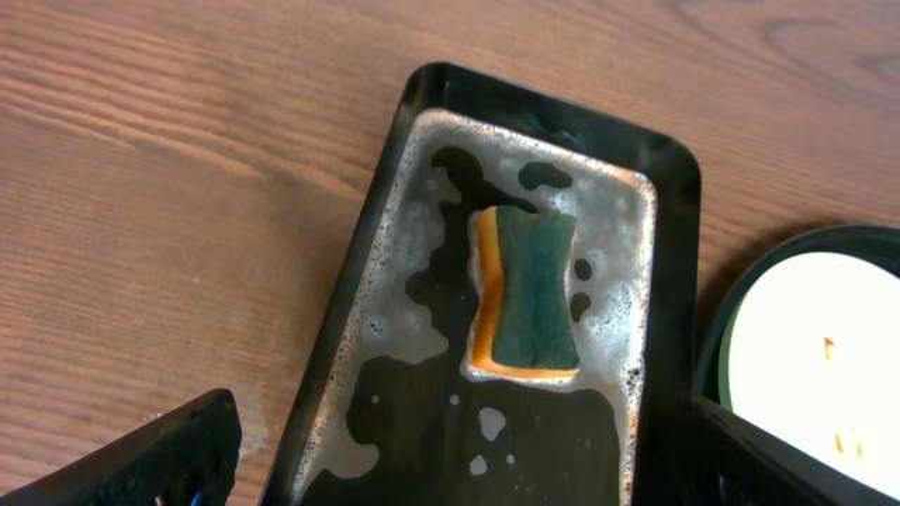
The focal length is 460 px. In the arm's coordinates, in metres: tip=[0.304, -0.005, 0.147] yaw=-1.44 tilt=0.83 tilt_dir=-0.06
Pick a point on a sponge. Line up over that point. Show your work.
Sponge: pixel (523, 343)
Going straight down, the gripper lands at: (392, 420)
Gap right in the image ≈ 0.063 m
Gap up in the image ≈ 0.037 m
Image right, in the arm's axes = (cos(yaw), sin(yaw)) = (cos(-1.44), sin(-1.44)) = (0.130, -0.991)
Image up, in the arm's axes = (-sin(yaw), cos(yaw)) = (0.991, 0.130)
Move = gap right × image right + gap up × image up = 0.063 × (0.130, -0.991) + 0.037 × (0.991, 0.130) = (0.045, -0.058) m
Goal = tip + move = (0.304, -0.005) + (0.045, -0.058) = (0.349, -0.063) m
Length of the move = √(0.045² + (-0.058)²) = 0.073 m
Lined up before the move (within 0.02 m)? 0.073 ≥ 0.02, so no
